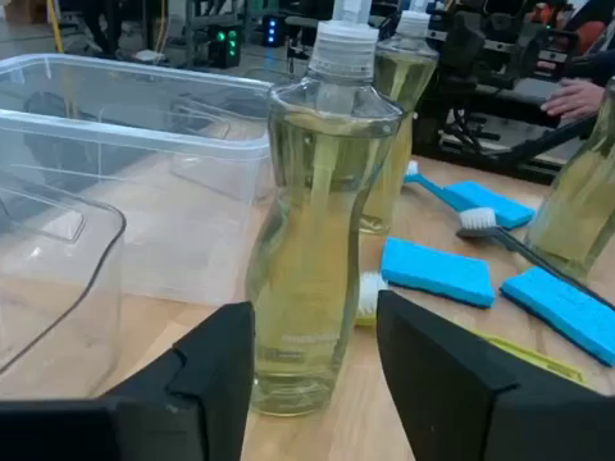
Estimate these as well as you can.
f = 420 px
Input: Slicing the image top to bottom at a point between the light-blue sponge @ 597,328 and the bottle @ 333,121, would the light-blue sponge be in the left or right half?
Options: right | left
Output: right
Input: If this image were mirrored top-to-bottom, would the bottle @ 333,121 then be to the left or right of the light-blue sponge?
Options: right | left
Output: left
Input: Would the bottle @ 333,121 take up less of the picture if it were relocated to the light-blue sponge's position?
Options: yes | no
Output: yes
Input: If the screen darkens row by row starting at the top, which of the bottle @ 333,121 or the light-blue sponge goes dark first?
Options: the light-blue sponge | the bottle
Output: the bottle
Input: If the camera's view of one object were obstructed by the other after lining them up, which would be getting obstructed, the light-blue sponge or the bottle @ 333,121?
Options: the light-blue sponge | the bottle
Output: the light-blue sponge
